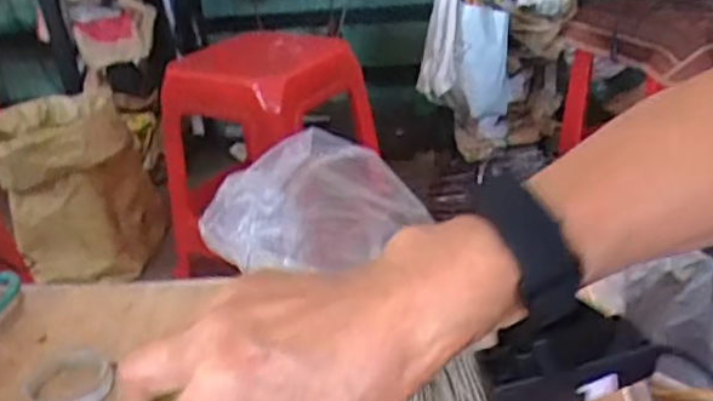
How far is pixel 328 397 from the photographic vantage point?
0.27 metres

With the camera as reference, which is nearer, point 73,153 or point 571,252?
point 571,252

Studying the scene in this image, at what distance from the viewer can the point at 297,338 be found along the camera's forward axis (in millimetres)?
273

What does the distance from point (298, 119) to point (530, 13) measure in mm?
817

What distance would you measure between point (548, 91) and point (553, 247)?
6.471ft

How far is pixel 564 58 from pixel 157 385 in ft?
6.71

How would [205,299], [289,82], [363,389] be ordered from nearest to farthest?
1. [363,389]
2. [205,299]
3. [289,82]

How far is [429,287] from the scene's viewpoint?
0.912 feet

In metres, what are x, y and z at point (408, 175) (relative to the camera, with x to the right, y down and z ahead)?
(0.148, -0.073, 2.126)

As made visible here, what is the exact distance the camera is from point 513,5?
2.01 m

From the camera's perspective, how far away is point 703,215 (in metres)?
0.29

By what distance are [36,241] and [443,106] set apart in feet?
3.48

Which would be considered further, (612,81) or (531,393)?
(612,81)

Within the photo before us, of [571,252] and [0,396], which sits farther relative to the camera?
[0,396]

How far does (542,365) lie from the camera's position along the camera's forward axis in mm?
286

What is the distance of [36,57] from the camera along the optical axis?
2.52 metres

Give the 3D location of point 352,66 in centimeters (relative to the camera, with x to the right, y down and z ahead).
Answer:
(-0.8, -27.4, 152.7)

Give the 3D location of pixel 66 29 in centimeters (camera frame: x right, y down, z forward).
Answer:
(-78.3, -46.1, 206.0)

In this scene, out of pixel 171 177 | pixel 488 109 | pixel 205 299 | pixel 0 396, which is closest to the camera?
pixel 0 396

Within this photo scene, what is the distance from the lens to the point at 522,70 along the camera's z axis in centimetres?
206.7

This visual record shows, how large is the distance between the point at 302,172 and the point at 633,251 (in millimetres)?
198

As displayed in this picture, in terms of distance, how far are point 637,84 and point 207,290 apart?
1795 mm

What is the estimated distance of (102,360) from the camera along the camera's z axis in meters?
0.43
